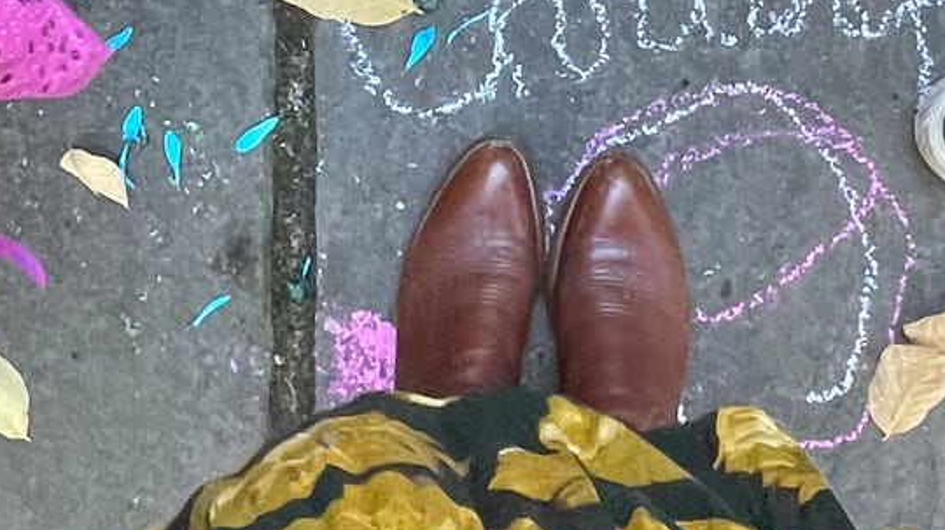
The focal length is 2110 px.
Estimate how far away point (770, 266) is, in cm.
139.0
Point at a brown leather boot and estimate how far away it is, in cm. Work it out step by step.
Location: (620, 296)
Edges: (609, 156), (632, 424)
Span in the image = √((632 − 609)² + (424 − 156)²) = 269 px
Physical span ≈ 17.1 cm
Depth = focal length × physical span / span in the image = 2110 × 17.1 / 269 = 134.1 cm
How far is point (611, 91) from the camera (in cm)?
139.5
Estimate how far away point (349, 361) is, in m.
1.38
